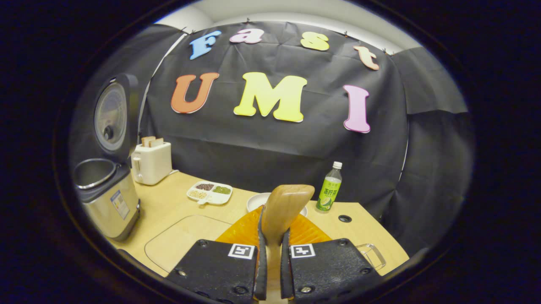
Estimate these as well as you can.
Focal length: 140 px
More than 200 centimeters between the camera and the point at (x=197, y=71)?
No

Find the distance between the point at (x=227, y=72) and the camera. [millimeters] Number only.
631

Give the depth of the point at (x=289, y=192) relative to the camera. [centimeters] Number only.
9.0

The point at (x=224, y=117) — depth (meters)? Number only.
0.661

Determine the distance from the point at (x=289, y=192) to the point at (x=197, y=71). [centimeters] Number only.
94.5

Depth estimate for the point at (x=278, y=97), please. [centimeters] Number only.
64.9

